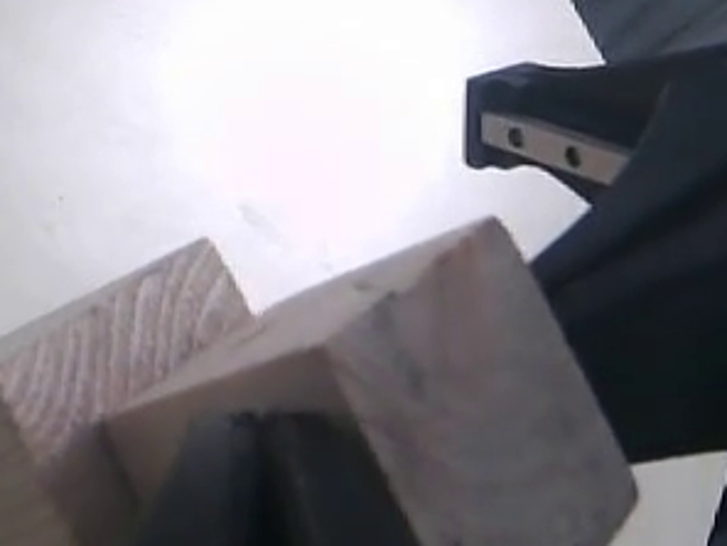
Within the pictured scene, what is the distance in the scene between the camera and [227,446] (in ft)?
0.35

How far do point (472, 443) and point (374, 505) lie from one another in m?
0.03

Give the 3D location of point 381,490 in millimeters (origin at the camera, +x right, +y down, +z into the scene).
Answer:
(1, 18, 102)

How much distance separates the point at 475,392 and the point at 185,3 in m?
0.40

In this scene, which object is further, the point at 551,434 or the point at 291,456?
the point at 551,434

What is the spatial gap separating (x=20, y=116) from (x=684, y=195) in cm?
28.0

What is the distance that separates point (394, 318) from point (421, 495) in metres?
0.02

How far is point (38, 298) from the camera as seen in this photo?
38.9cm

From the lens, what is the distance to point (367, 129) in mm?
589

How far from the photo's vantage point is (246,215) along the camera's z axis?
0.49 metres

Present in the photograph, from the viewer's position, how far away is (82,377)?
0.464 ft

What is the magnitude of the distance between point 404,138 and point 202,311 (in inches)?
18.10

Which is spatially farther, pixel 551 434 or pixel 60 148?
pixel 60 148

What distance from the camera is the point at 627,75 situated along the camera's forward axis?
247mm

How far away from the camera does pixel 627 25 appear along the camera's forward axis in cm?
242.2

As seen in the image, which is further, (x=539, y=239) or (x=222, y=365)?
(x=539, y=239)

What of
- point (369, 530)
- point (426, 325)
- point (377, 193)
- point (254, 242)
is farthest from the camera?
point (377, 193)

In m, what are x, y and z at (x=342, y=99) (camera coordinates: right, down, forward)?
(-0.010, -0.084, 0.580)

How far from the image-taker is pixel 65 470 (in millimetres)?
136

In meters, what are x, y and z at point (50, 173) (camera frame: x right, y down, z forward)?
(-0.109, -0.034, 0.411)

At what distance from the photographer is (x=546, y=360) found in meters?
0.14

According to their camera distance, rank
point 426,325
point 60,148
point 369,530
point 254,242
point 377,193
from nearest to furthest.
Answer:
point 369,530
point 426,325
point 60,148
point 254,242
point 377,193
